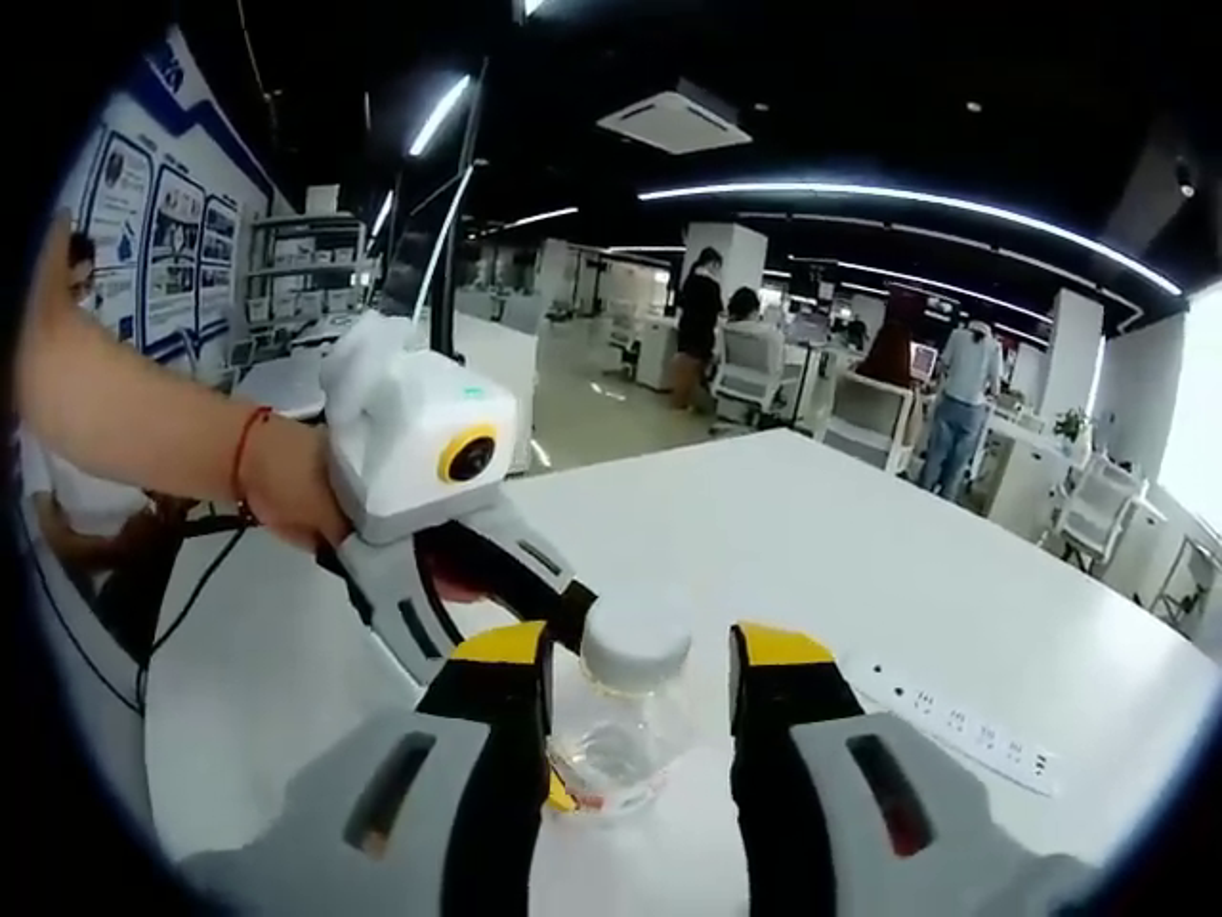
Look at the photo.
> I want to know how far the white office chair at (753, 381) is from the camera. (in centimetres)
Approximately 273.0 cm
